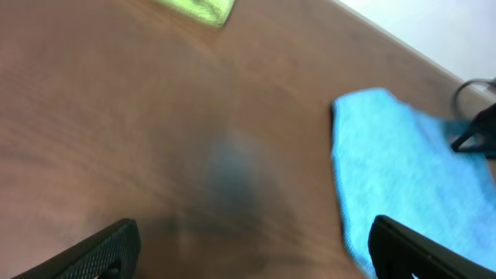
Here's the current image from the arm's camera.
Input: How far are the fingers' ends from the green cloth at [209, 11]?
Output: 29.1 centimetres
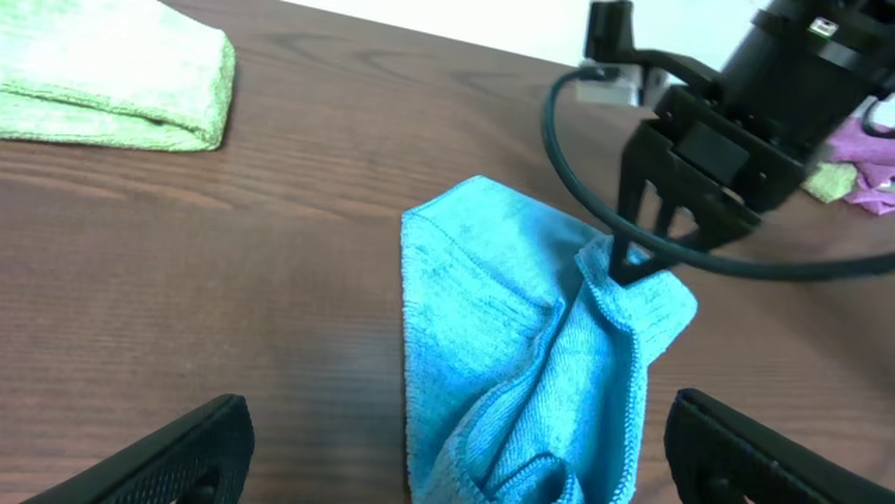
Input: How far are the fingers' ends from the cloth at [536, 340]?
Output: 19.6 centimetres
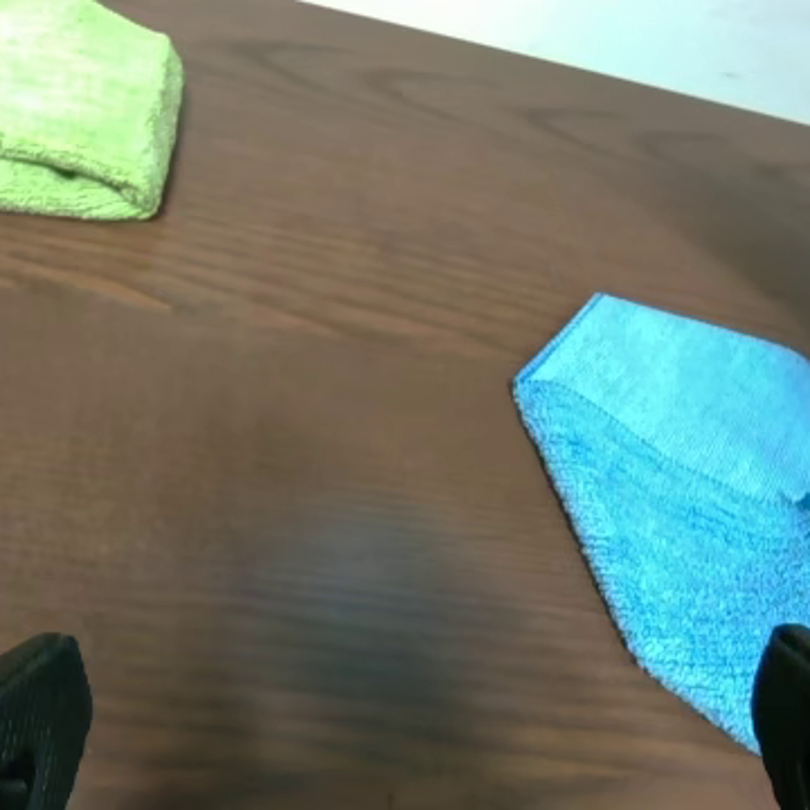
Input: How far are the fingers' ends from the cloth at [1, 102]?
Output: 32.3 centimetres
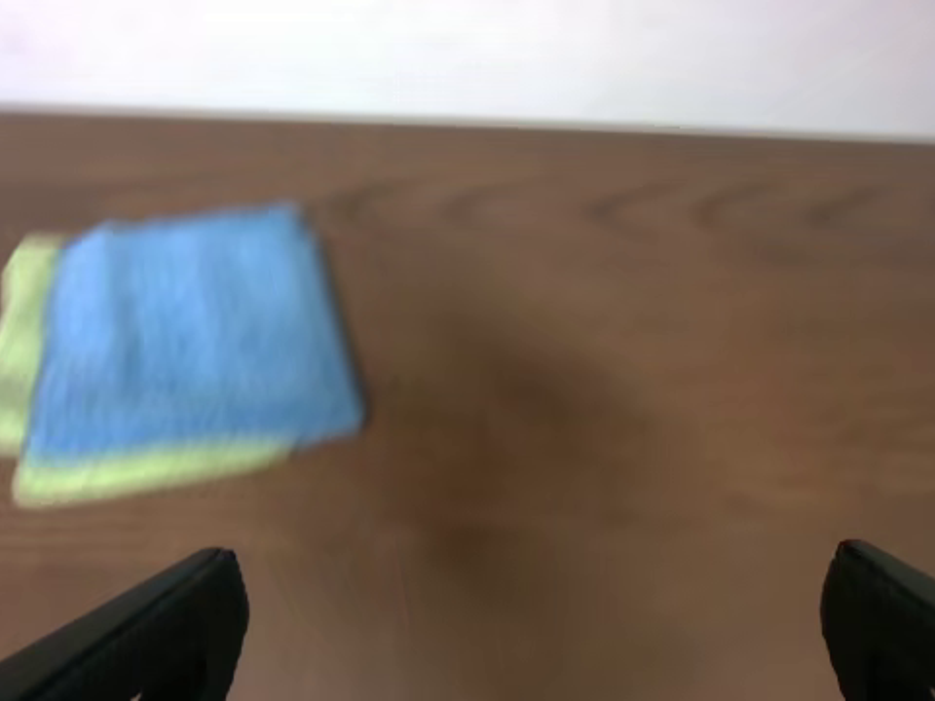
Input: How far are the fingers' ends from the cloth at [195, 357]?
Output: 30.6 centimetres
